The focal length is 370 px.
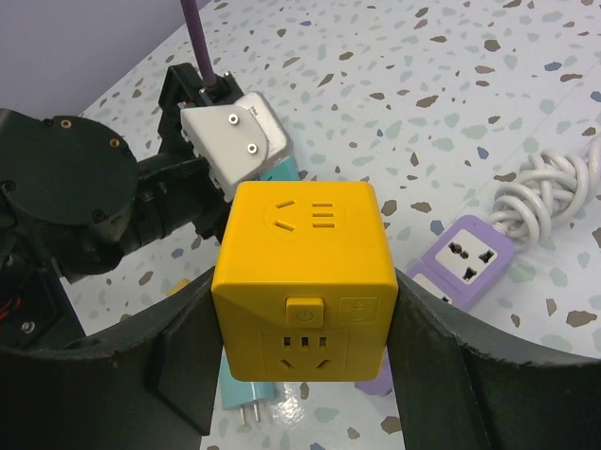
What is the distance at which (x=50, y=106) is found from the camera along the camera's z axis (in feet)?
2.134

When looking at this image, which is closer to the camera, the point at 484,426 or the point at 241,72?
the point at 484,426

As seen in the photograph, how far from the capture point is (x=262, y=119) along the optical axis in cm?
21.6

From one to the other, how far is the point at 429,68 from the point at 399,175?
15.0 centimetres

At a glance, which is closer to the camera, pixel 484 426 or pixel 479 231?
pixel 484 426

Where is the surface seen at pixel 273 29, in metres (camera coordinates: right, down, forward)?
(-0.041, -0.296, 0.567)

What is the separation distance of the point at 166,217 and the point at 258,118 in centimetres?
10.2

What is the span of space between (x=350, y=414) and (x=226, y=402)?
0.101m

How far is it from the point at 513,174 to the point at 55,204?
1.157ft

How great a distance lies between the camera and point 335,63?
0.487 metres

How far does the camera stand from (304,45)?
1.723ft

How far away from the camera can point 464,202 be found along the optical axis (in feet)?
1.124

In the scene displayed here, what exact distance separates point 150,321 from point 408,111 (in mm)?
388

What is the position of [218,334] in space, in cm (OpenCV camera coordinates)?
(-2.8, 3.8, 12.7)

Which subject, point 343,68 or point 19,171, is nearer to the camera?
point 19,171

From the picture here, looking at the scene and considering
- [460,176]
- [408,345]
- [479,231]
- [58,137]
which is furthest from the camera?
[460,176]

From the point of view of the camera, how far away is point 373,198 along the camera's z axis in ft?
0.478

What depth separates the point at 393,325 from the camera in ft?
0.408

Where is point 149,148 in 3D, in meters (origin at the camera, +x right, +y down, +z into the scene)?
(-0.214, -0.109, 0.533)

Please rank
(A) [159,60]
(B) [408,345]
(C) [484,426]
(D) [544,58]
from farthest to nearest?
(A) [159,60]
(D) [544,58]
(B) [408,345]
(C) [484,426]

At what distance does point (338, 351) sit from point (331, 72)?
427mm

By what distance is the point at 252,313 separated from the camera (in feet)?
0.392

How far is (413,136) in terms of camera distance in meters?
0.394
